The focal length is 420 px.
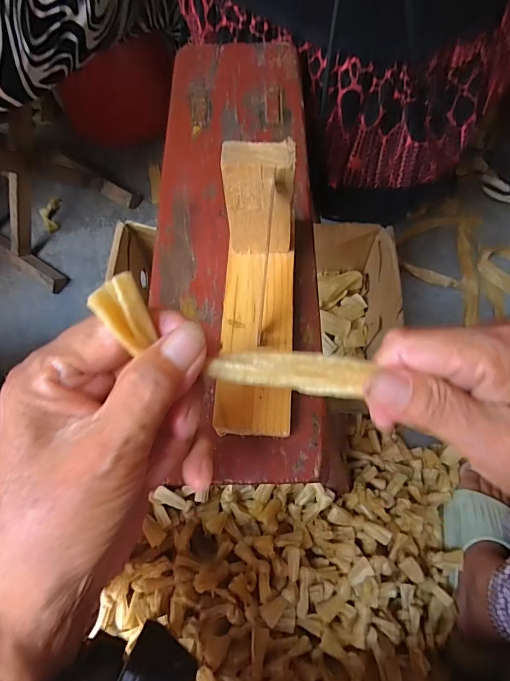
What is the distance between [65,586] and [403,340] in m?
0.15

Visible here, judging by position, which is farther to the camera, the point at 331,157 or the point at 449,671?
the point at 449,671

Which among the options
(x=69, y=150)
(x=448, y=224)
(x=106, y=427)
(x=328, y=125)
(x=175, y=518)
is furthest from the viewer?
(x=69, y=150)

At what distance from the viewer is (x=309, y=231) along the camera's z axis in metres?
0.32

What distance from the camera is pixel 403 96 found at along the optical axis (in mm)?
400

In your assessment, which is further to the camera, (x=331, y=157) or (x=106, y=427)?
(x=331, y=157)

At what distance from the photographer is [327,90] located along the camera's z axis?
414mm

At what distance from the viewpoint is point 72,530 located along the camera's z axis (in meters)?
0.14

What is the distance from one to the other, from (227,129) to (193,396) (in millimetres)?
273

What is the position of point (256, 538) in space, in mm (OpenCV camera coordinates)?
(2, 233, 502)

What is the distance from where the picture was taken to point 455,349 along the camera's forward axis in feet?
0.55

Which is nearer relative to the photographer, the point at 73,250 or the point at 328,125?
the point at 328,125

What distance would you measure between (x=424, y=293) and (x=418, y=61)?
1.556 ft

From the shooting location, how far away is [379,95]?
1.318ft

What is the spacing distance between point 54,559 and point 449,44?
0.48 m

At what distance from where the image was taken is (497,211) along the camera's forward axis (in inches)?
32.09

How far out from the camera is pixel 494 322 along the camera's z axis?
2.369ft

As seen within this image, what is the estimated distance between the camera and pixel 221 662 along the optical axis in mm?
420

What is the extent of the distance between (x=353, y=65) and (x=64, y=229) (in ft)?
2.15

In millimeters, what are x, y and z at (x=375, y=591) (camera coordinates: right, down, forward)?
(130, 270, 458)

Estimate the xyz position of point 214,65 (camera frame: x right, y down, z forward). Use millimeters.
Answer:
(-37, -251, 389)

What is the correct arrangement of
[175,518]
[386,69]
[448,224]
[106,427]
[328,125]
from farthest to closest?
[448,224] → [175,518] → [328,125] → [386,69] → [106,427]

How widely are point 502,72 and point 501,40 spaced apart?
0.094ft
